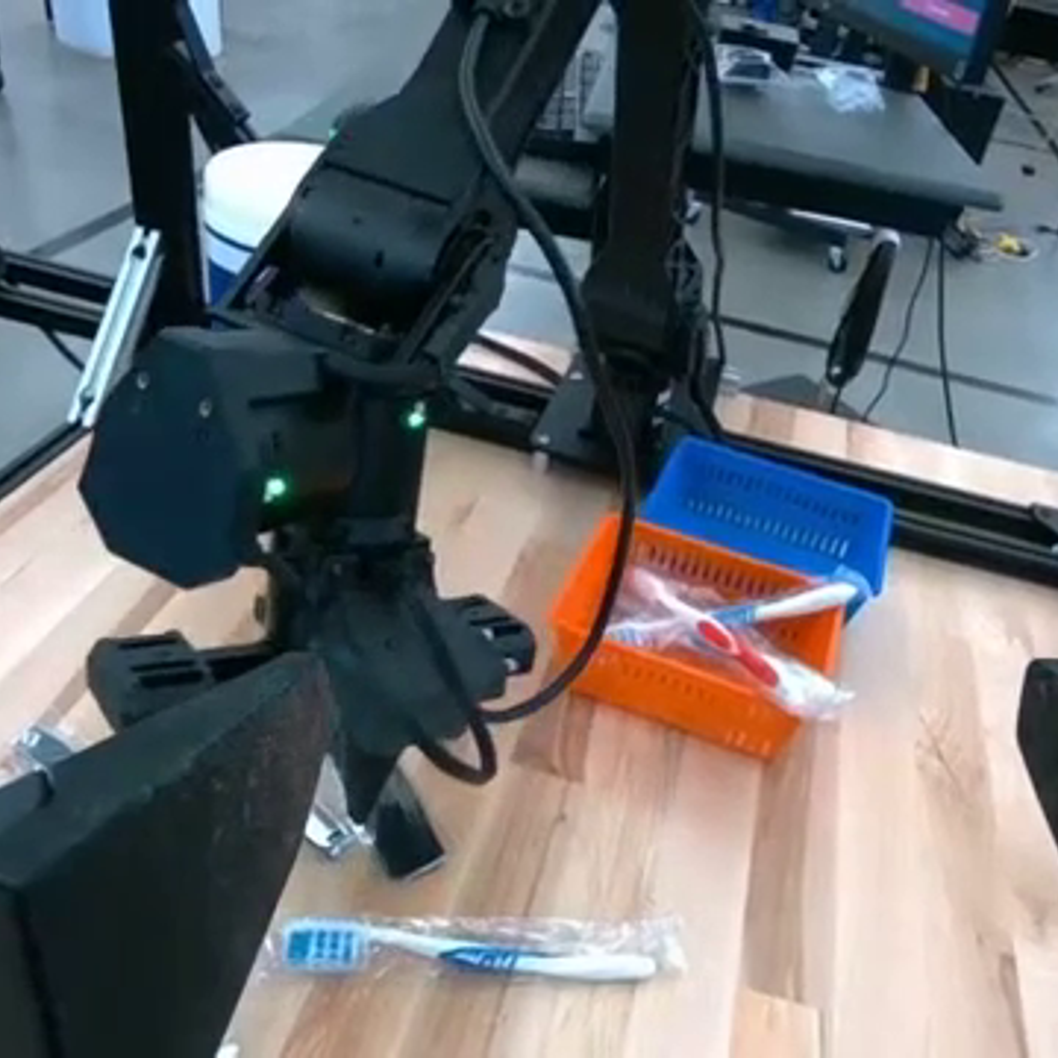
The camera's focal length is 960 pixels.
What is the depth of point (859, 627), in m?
0.633
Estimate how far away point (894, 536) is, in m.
0.714
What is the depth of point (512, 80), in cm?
34.4
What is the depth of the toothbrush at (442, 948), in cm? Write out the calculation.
Real span: about 15.9 cm
Endpoints: (283, 943), (647, 956)
Span in the image = sqrt((647 - 283)^2 + (956 - 943)^2) = 364 px
Depth = focal length * real span / span in the image = 960 * 15.9 / 364 = 41.9 cm
